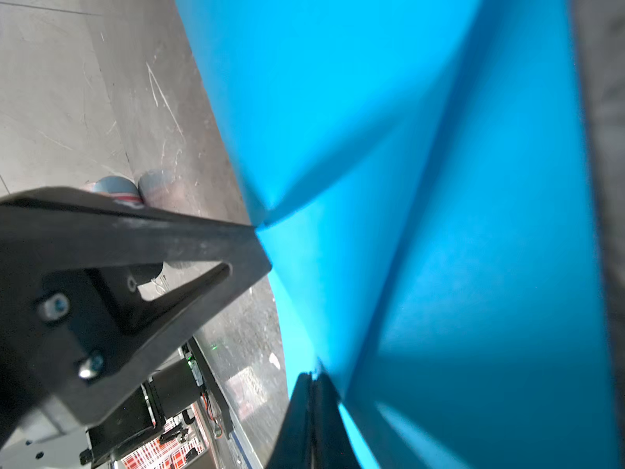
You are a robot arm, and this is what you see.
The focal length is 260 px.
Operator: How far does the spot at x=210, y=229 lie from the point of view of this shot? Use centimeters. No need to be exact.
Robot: 9
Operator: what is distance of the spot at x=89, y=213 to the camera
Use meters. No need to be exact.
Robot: 0.08
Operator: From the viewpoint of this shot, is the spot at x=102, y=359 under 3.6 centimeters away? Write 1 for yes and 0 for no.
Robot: 0
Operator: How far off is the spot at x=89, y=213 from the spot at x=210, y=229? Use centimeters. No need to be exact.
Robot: 4
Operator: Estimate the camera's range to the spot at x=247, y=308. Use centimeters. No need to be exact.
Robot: 15
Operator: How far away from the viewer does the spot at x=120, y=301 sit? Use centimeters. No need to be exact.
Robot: 10
